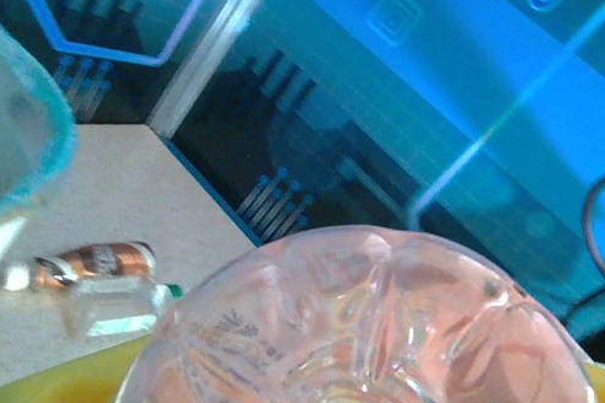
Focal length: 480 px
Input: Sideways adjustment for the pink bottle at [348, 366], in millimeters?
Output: 3 to the right
